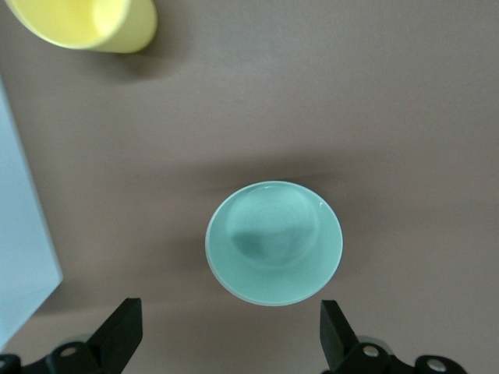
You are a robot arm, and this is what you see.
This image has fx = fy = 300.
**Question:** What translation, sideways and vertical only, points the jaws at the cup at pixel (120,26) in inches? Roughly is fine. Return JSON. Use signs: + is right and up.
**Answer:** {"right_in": -3, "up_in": 7}

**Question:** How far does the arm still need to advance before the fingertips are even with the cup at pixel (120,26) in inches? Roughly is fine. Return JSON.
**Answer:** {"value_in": 2}

